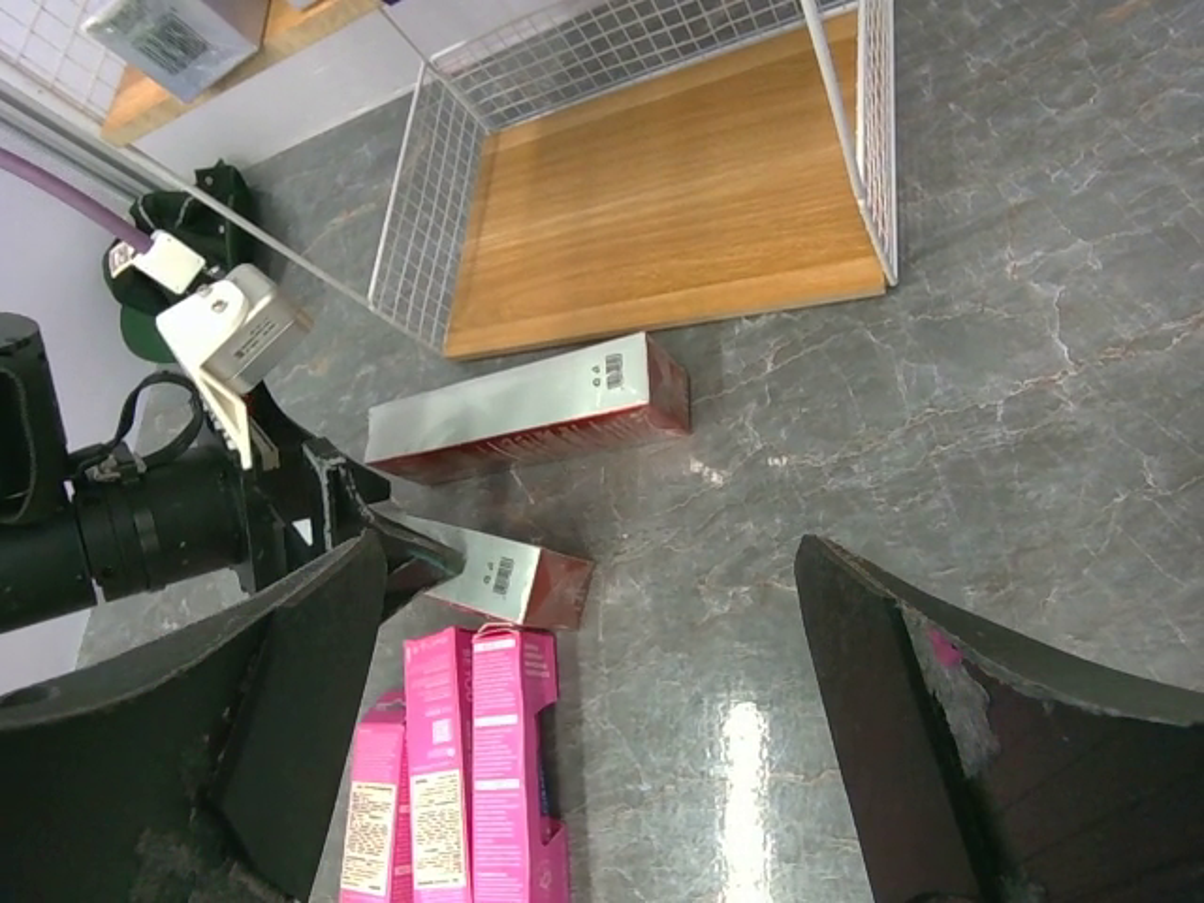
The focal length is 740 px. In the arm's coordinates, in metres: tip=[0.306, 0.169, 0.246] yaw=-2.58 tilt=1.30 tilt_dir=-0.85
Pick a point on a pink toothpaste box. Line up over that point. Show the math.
Pink toothpaste box: at (441, 657)
Spot straight below the gripper: (849, 666)
Error right in the image ≈ -0.213 m
Error up in the image ≈ 0.015 m
Image right, in the arm's axes = (cos(yaw), sin(yaw)) = (cos(-2.58), sin(-2.58)) = (-0.846, -0.533)
Image up, in the arm's axes = (-sin(yaw), cos(yaw)) = (0.533, -0.846)
Move = error right × image right + error up × image up = -0.213 × (-0.846, -0.533) + 0.015 × (0.533, -0.846) = (0.188, 0.101) m
Target = tip + move = (0.306, 0.169) + (0.188, 0.101) = (0.494, 0.270) m
Distance to move = √(0.188² + 0.101²) = 0.213 m
Lined up before moving (within 0.02 m)? 0.213 ≥ 0.02, so no
